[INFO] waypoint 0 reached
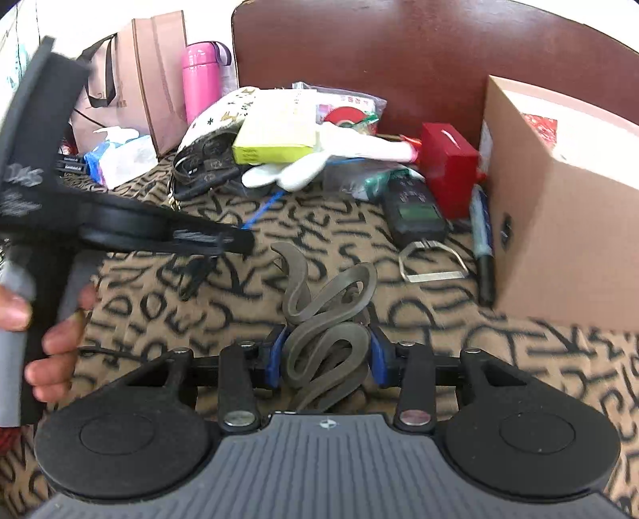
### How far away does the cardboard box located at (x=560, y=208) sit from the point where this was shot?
11 cm

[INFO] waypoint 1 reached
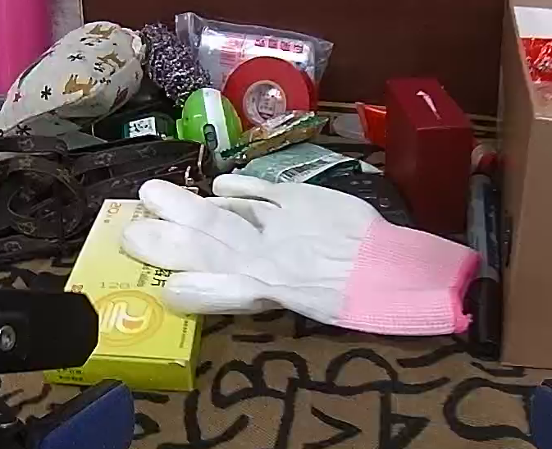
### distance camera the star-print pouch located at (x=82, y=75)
38 cm

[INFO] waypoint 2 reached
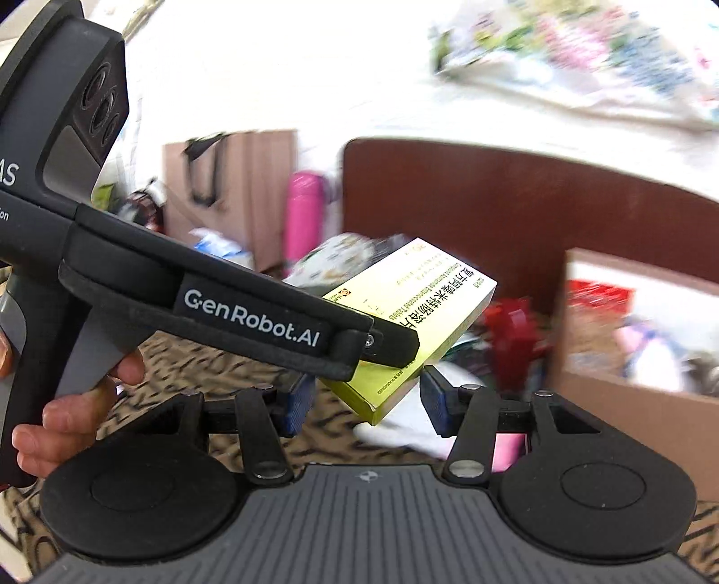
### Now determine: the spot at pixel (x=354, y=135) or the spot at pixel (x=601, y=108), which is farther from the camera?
the spot at pixel (x=354, y=135)

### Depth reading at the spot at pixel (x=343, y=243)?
47 cm

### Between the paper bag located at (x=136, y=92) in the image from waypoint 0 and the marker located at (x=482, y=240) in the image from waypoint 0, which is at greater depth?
the paper bag

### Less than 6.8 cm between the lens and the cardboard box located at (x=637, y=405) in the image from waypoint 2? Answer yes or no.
no

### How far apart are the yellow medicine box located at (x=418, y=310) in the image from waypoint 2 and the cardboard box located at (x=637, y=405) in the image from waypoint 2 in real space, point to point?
16 cm

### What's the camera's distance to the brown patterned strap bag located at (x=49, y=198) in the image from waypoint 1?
36 cm

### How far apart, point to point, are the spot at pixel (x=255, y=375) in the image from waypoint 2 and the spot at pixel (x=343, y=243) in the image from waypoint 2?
22 cm

